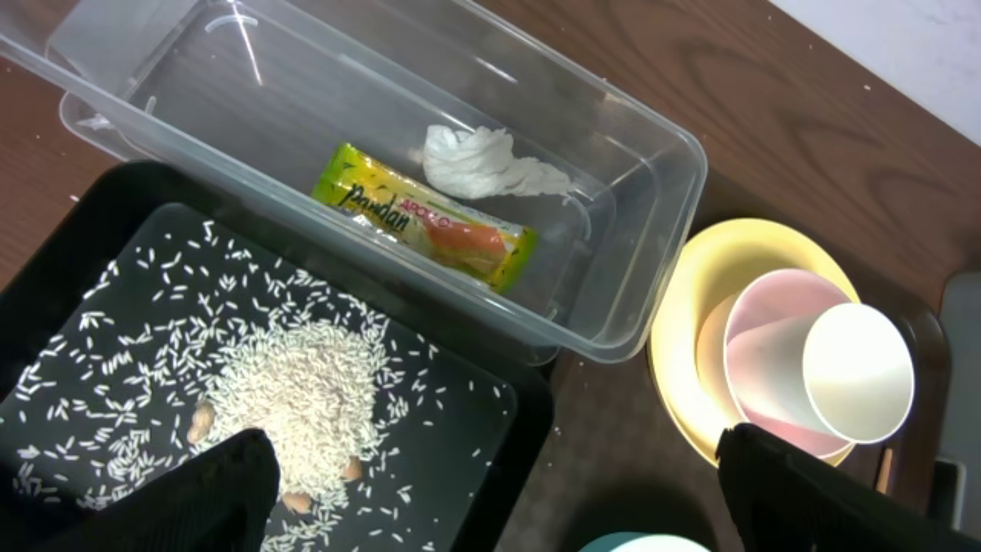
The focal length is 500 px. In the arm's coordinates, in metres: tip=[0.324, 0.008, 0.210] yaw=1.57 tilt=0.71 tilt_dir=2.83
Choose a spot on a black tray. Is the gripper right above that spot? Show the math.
Black tray: at (138, 200)
Where the gripper would land: (399, 405)
Error right in the picture ≈ -0.152 m
Error up in the picture ≈ 0.112 m
Picture right, in the arm's axes = (cos(yaw), sin(yaw)) = (cos(1.57), sin(1.57)) = (0.001, 1.000)
Picture up, in the arm's axes = (-sin(yaw), cos(yaw)) = (-1.000, 0.001)
Move = error right * picture right + error up * picture up = -0.152 * (0.001, 1.000) + 0.112 * (-1.000, 0.001) = (-0.112, -0.152) m
Goal = tip + move = (0.324, 0.008) + (-0.112, -0.152) = (0.212, -0.144) m
Length of the move = sqrt((-0.112)^2 + (-0.152)^2) = 0.189 m
Lined up (within 0.02 m)? 0.189 >= 0.02, so no
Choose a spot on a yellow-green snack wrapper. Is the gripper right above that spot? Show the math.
Yellow-green snack wrapper: at (479, 244)
Where the gripper would land: (399, 405)
Error right in the picture ≈ 0.042 m
Error up in the picture ≈ 0.098 m
Picture right, in the arm's axes = (cos(yaw), sin(yaw)) = (cos(1.57), sin(1.57)) = (0.001, 1.000)
Picture up, in the arm's axes = (-sin(yaw), cos(yaw)) = (-1.000, 0.001)
Move = error right * picture right + error up * picture up = 0.042 * (0.001, 1.000) + 0.098 * (-1.000, 0.001) = (-0.098, 0.042) m
Goal = tip + move = (0.324, 0.008) + (-0.098, 0.042) = (0.226, 0.050) m
Length of the move = sqrt((-0.098)^2 + 0.042^2) = 0.107 m
Lined up (within 0.02 m)? 0.107 >= 0.02, so no
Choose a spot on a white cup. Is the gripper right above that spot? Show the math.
White cup: at (819, 365)
Where the gripper would land: (399, 405)
Error right in the picture ≈ 0.221 m
Error up in the picture ≈ 0.025 m
Picture right, in the arm's axes = (cos(yaw), sin(yaw)) = (cos(1.57), sin(1.57)) = (0.001, 1.000)
Picture up, in the arm's axes = (-sin(yaw), cos(yaw)) = (-1.000, 0.001)
Move = error right * picture right + error up * picture up = 0.221 * (0.001, 1.000) + 0.025 * (-1.000, 0.001) = (-0.025, 0.221) m
Goal = tip + move = (0.324, 0.008) + (-0.025, 0.221) = (0.299, 0.229) m
Length of the move = sqrt((-0.025)^2 + 0.221^2) = 0.222 m
Lined up (within 0.02 m)? 0.222 >= 0.02, so no
